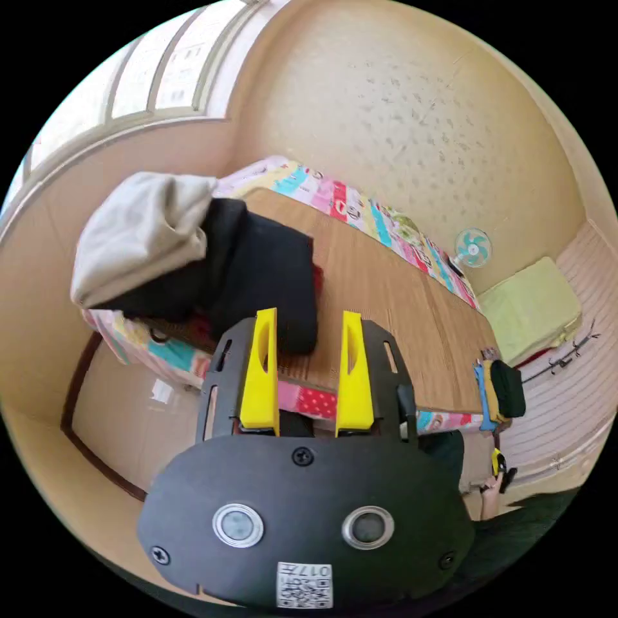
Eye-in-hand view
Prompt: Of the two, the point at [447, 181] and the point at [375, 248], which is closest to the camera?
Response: The point at [375, 248]

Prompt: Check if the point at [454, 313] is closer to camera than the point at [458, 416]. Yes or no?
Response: No

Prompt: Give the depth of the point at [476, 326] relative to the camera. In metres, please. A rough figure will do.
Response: 1.3 meters

